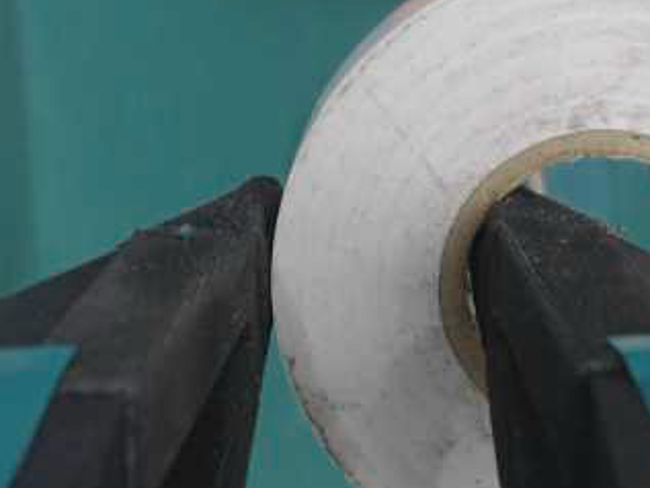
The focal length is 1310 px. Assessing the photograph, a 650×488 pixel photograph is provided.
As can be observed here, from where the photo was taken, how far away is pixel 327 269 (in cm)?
14.6

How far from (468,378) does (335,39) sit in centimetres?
21.0

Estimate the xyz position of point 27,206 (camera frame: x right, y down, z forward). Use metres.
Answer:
(-0.080, -0.010, 0.354)

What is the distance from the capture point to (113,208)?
1.161 feet

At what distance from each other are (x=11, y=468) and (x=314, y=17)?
0.271 m

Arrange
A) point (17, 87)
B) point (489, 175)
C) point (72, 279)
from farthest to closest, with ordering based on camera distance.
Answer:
point (17, 87)
point (489, 175)
point (72, 279)

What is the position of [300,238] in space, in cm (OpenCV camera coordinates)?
(-0.3, -0.1, 14.4)

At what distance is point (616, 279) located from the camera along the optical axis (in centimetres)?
11.8

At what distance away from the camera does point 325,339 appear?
0.148 meters

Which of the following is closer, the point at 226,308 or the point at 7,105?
the point at 226,308

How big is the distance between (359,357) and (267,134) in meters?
0.207

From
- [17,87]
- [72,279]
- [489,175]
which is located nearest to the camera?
[72,279]

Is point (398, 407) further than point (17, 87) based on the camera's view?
No

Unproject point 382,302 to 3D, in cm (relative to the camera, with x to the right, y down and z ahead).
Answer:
(0.6, 0.7, 14.7)

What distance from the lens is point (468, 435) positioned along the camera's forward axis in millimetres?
152

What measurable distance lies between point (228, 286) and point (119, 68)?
0.756 feet

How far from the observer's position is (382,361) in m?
0.149

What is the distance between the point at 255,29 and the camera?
0.346 m

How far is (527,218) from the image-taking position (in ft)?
0.455

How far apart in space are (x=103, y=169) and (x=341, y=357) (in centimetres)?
21.5

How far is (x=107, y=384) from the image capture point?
94 mm

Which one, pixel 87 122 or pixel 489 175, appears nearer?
pixel 489 175
